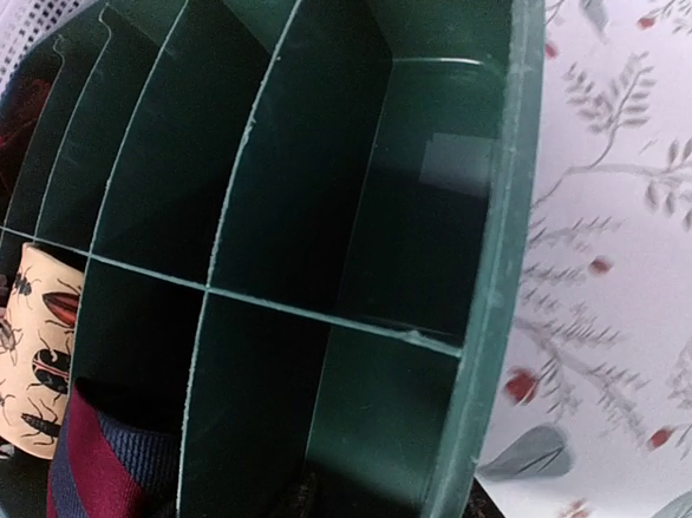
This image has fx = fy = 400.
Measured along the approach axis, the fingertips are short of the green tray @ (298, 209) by 0.04 m.
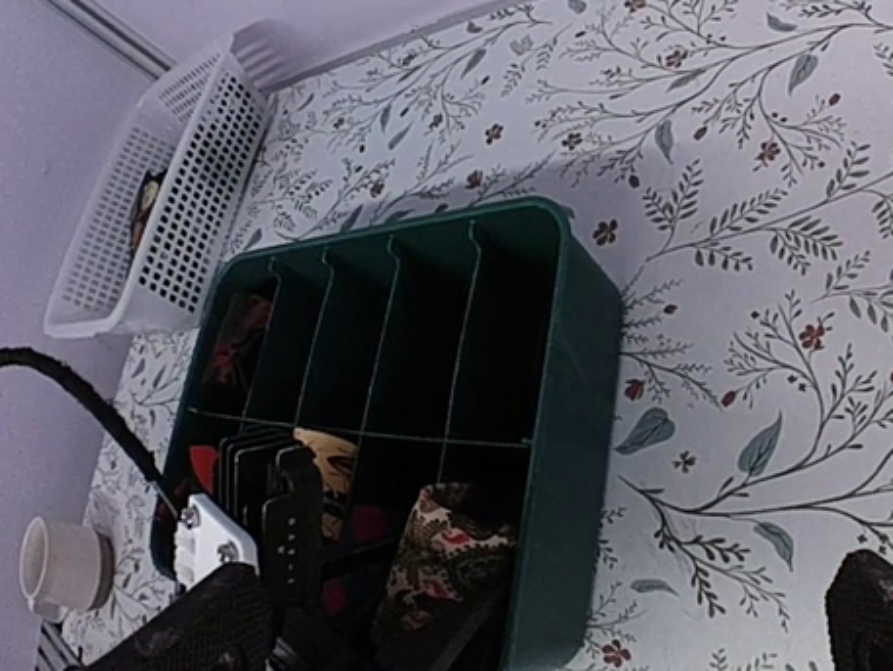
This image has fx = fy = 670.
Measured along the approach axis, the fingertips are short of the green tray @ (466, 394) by 0.20 m.
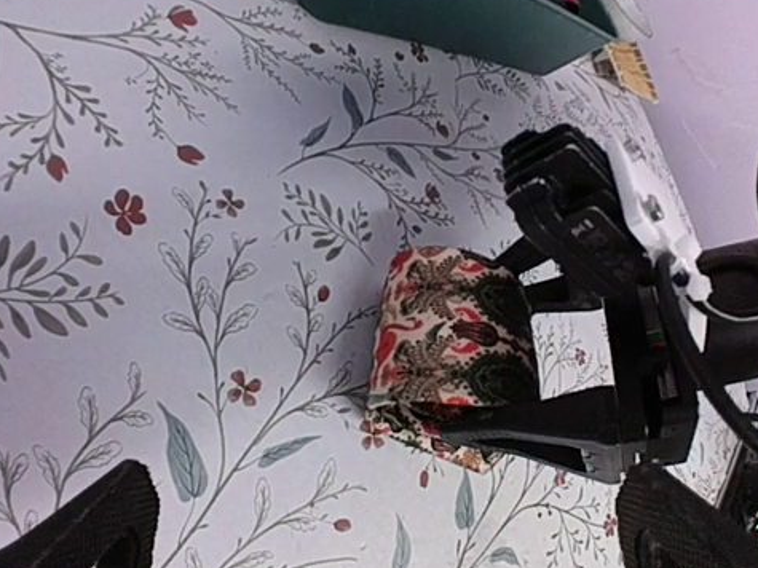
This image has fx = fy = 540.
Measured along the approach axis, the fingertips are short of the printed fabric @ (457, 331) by 0.11 m.
